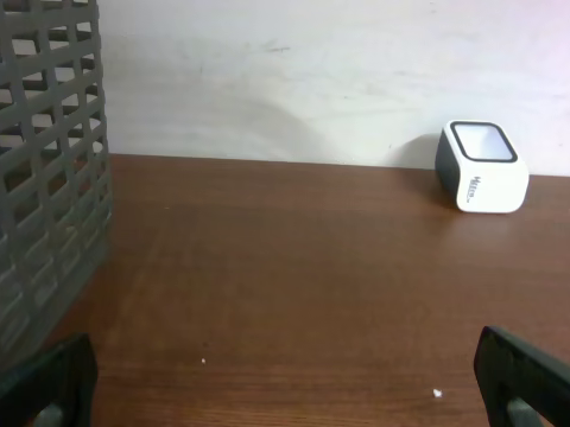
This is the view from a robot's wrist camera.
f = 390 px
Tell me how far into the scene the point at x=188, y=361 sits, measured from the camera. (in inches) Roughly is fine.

11

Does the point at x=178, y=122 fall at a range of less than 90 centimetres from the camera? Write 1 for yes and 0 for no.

1

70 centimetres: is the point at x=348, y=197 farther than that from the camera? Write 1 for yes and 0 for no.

0

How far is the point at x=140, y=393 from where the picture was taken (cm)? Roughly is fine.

27

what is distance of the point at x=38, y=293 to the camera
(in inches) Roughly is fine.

11

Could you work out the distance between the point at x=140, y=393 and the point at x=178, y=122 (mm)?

439

